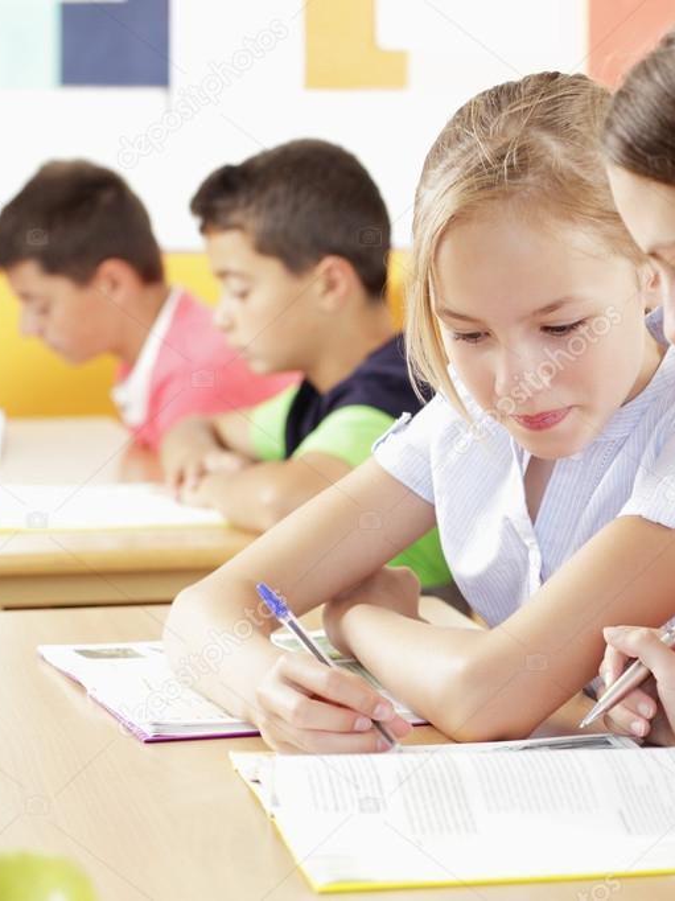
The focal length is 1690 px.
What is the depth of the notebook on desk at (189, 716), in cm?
138.6
